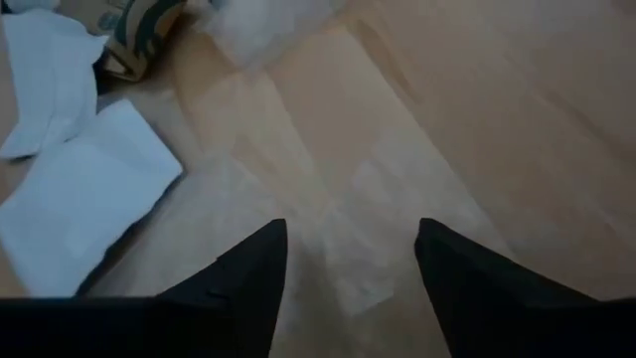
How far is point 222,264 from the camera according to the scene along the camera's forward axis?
7.5 centimetres

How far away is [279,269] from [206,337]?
0.135 ft

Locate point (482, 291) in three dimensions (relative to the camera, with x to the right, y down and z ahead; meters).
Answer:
(0.035, 0.024, 0.070)

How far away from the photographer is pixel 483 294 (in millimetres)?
70

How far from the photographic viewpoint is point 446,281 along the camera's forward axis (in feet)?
0.280

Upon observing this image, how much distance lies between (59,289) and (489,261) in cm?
16.4

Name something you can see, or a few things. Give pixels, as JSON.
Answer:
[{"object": "clear plastic film", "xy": [354, 248]}]

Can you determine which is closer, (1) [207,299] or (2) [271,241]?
(1) [207,299]

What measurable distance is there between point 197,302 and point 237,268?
0.015 meters

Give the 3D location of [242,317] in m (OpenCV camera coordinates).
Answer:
(-0.016, 0.028, 0.065)

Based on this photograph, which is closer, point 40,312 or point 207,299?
point 40,312

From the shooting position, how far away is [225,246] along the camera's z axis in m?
0.130

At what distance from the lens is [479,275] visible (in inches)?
2.78

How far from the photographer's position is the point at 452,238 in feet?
0.290

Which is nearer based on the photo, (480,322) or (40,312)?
(40,312)

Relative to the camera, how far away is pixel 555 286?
2.48 inches

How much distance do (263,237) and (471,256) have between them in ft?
0.178

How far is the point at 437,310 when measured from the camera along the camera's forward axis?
0.092 m
